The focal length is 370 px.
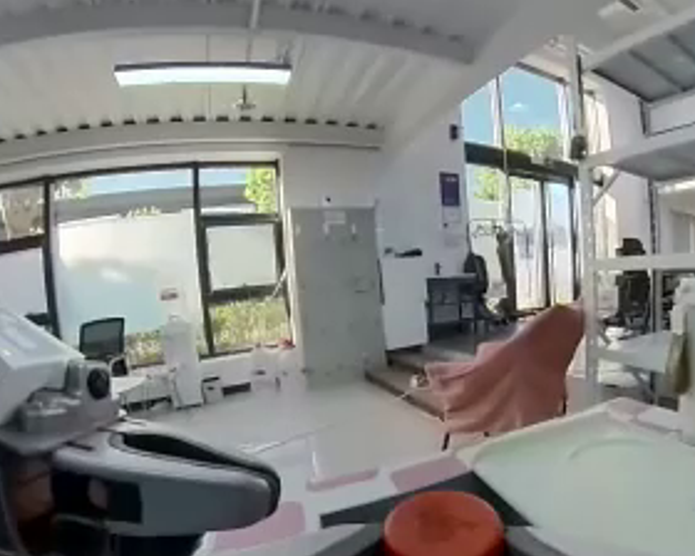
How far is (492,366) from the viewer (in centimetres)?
143.6

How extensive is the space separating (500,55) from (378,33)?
0.912 m

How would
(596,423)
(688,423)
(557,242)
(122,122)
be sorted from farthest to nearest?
(557,242) > (122,122) > (688,423) > (596,423)

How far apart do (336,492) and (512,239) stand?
568.9 centimetres

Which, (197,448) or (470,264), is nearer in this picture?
(197,448)

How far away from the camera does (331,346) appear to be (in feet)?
12.897

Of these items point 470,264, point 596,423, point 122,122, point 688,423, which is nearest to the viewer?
point 596,423

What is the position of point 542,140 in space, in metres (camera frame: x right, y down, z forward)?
(3.171, -2.473, 5.745)

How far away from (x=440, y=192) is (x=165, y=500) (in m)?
5.064

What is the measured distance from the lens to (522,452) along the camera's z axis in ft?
0.741

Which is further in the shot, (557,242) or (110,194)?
(557,242)

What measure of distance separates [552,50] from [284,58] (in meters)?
4.889

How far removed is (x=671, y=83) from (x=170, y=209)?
14.971 feet

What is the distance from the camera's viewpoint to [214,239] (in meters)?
4.437

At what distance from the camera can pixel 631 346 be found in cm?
123.3

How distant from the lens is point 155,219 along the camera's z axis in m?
4.242

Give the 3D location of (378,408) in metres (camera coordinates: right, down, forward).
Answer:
(0.229, 1.067, 2.964)

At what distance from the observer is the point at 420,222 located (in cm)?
477.8

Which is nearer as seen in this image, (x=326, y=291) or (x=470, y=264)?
(x=326, y=291)

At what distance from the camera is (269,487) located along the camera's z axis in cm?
17.1

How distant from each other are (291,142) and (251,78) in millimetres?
1716

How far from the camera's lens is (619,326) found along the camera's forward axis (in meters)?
3.403

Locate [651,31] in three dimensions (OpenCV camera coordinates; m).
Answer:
(1.013, -0.966, 0.982)
